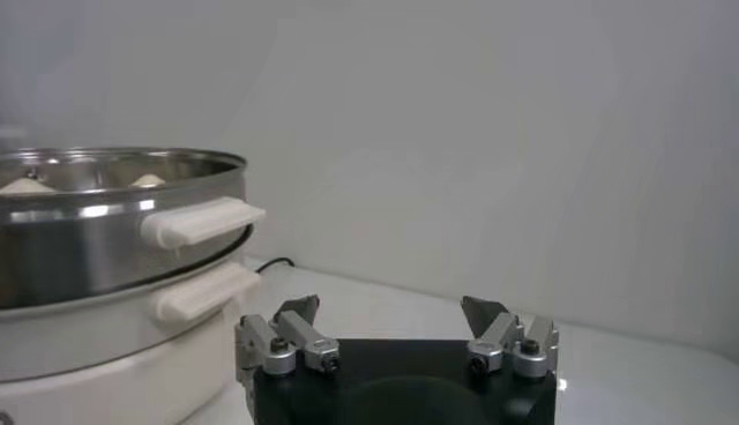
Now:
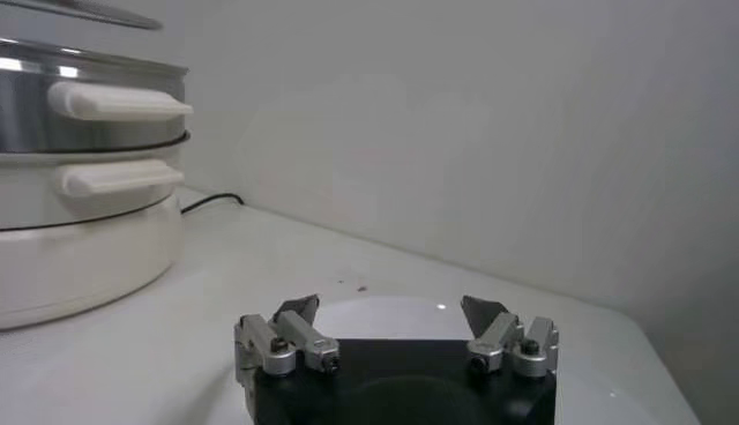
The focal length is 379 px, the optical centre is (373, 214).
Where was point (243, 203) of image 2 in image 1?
[294, 265]
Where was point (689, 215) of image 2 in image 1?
out of view
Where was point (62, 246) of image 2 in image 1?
[156, 367]
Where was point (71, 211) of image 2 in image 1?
[163, 332]
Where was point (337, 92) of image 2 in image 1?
[380, 151]
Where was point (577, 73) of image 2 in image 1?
[632, 111]
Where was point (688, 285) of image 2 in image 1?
out of view
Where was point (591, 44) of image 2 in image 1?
[644, 82]
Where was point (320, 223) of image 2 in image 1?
[373, 279]
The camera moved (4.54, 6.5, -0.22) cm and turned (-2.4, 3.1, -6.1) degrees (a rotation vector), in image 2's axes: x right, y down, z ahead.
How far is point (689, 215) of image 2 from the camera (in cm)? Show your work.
Match in image 1: out of view, so can't triangulate
Depth ~ 46.0 cm
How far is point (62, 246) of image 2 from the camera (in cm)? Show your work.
Match in image 1: (156, 367)
Lens distortion: small
With the camera's turn undone = (156, 367) rotated by (2.4, -3.1, 6.1) degrees = (117, 328)
Shift in y = 328 - 246 = 82 px
Pixels from centre = 328 - 214 = 114 px
Depth = (focal length * move down - pixels from centre * move ahead) / shift = (379 * 6.5 - 114 * (-0.22)) / 82 = (2463.5 - (-25.08)) / 82 = 2488.58 / 82 = 30.3 cm
